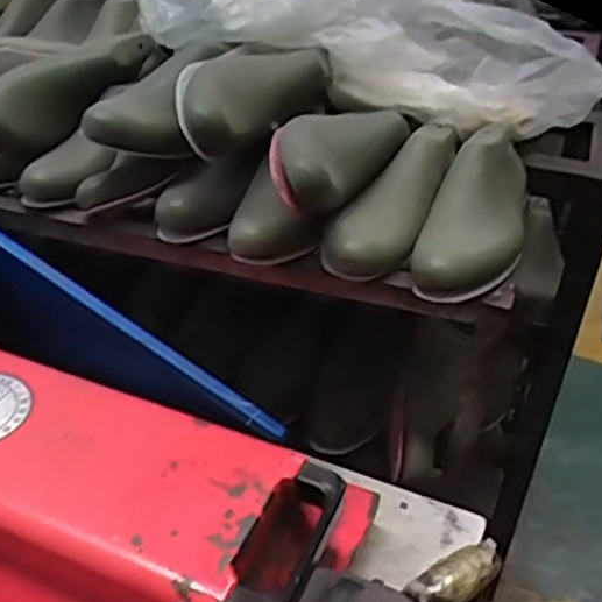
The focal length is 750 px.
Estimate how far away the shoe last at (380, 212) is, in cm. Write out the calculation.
Edge pixels: (457, 136), (330, 273)
Actual size ≈ 19.2 cm
Size in the image = sqrt((457 - 330)^2 + (273 - 136)^2) = 187 px
Depth = focal length * actual size / size in the image = 750 * 19.2 / 187 = 77.0 cm
